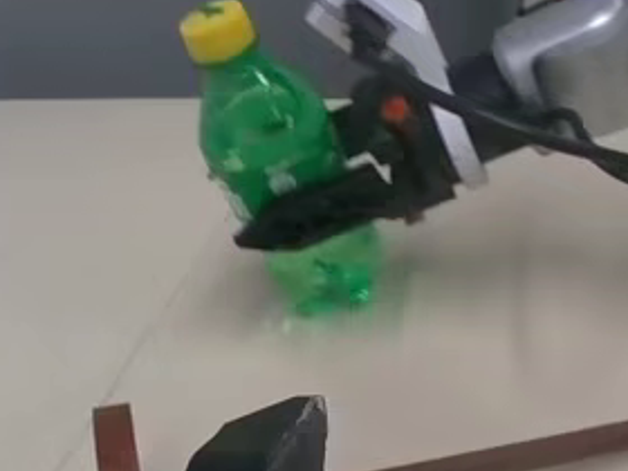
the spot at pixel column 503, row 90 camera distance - 38.5 centimetres
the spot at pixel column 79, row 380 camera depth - 46.9 centimetres
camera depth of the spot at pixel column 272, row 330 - 47.8 centimetres
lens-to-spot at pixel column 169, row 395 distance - 44.2 centimetres
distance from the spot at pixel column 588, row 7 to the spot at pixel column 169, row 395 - 26.5 centimetres
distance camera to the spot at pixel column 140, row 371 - 46.6 centimetres
